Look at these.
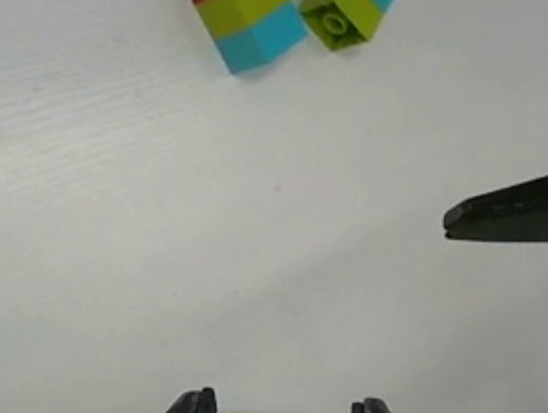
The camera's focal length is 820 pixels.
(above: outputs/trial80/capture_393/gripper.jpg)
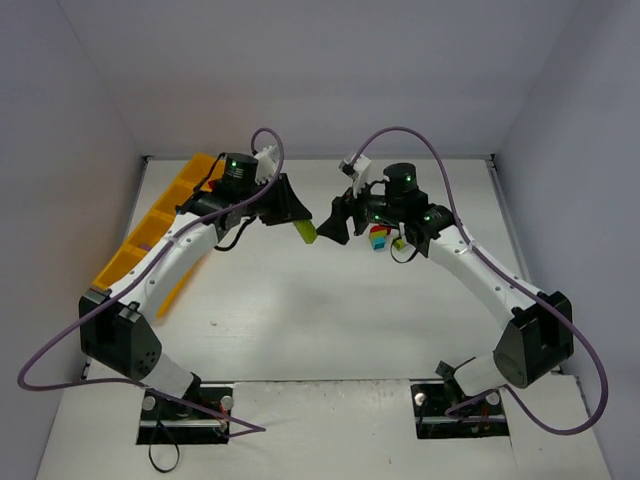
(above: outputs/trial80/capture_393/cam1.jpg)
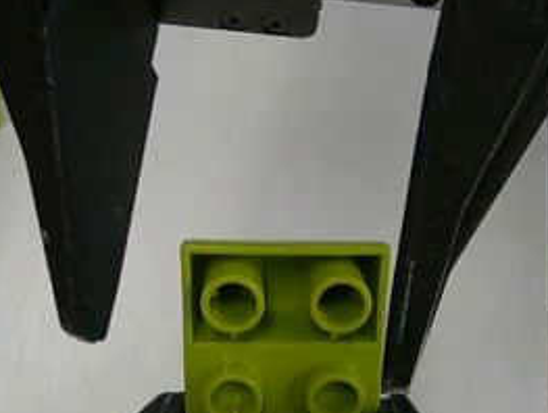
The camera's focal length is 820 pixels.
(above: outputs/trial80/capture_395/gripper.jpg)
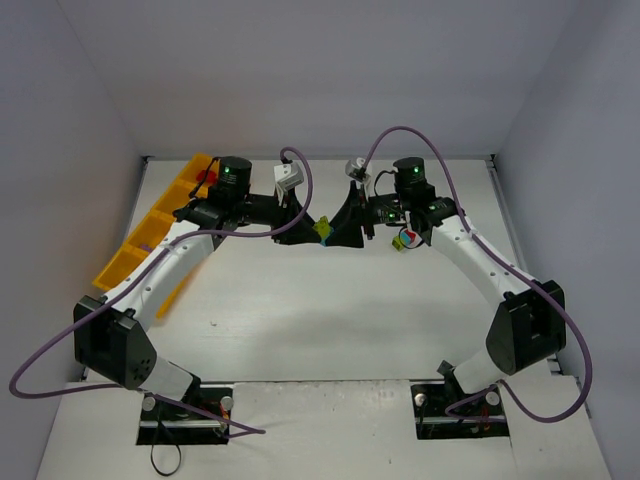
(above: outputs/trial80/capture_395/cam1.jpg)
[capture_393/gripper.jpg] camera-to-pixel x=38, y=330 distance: 35.7 centimeters
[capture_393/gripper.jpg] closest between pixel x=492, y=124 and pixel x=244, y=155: Pixel x=244, y=155
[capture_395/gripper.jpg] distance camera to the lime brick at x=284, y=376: 12.7 centimeters
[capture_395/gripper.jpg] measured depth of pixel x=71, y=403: 39.7 centimeters
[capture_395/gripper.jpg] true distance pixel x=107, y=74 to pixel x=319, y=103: 38.2 centimeters
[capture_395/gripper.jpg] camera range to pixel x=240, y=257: 12.7 centimeters
